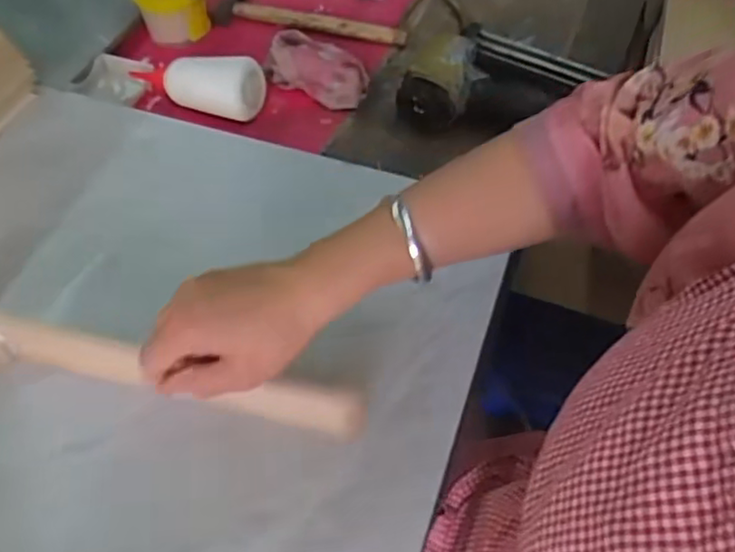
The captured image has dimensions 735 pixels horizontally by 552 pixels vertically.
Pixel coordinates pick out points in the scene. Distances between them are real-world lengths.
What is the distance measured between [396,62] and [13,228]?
1.450 ft

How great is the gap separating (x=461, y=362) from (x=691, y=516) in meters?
0.306

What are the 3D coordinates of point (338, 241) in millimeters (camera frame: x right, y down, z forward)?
(-18, -23, 421)

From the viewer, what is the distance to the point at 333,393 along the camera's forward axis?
0.449 meters

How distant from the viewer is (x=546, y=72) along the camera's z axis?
68.6 cm

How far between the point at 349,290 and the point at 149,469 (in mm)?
200

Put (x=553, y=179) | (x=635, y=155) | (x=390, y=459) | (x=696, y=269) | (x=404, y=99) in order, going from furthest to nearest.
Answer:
(x=404, y=99) → (x=390, y=459) → (x=553, y=179) → (x=635, y=155) → (x=696, y=269)

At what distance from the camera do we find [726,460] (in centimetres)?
19.9

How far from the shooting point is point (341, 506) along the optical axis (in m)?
0.447

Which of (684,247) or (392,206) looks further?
(392,206)

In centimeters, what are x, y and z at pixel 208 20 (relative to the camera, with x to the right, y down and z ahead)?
(-19.0, -30.8, 77.6)

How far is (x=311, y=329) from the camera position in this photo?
0.408m

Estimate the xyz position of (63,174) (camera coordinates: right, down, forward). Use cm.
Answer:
(-30.4, -10.3, 65.9)

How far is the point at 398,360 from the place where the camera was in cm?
51.3

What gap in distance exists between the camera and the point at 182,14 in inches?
29.52

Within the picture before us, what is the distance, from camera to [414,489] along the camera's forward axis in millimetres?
452

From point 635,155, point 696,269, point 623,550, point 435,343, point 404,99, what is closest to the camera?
point 623,550

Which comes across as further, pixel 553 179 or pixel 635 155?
pixel 553 179

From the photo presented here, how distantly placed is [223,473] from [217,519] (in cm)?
3.2

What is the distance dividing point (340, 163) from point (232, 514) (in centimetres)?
33.8

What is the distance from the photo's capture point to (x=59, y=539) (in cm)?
44.3

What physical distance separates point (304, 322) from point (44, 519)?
0.227 metres

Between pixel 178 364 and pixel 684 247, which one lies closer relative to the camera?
pixel 684 247
